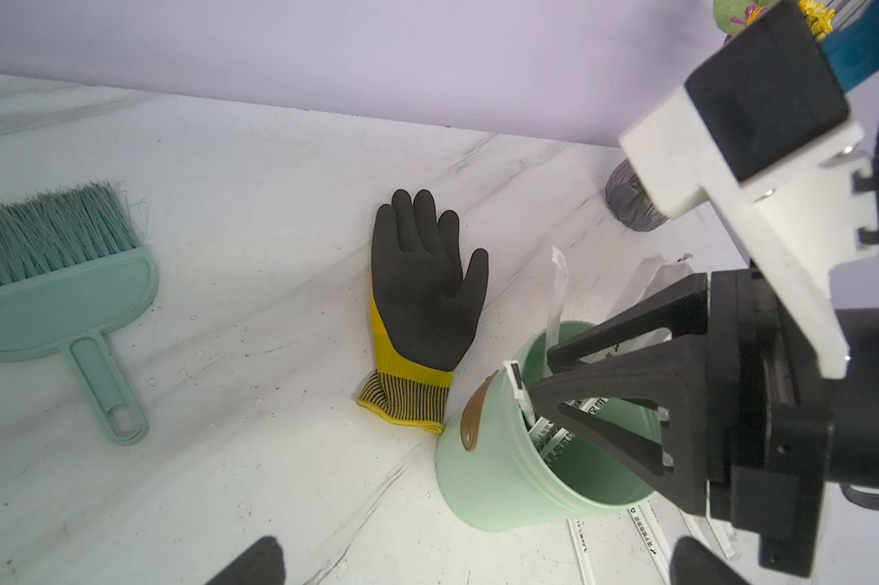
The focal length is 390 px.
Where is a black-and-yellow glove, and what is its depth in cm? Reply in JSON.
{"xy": [427, 302], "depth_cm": 37.1}
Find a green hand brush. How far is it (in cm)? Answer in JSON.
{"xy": [46, 270], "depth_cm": 27.2}
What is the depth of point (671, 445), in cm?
14.2
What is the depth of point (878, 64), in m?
0.090
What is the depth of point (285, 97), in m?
0.438
